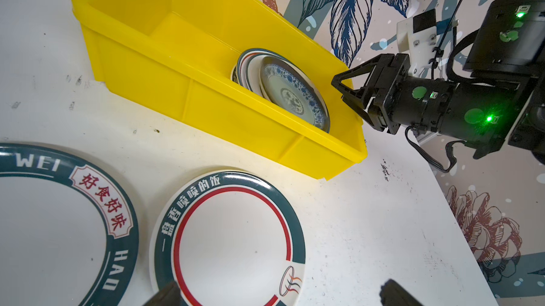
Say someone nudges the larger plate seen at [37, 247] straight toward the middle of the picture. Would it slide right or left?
Right

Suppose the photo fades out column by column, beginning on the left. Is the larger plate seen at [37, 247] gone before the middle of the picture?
Yes

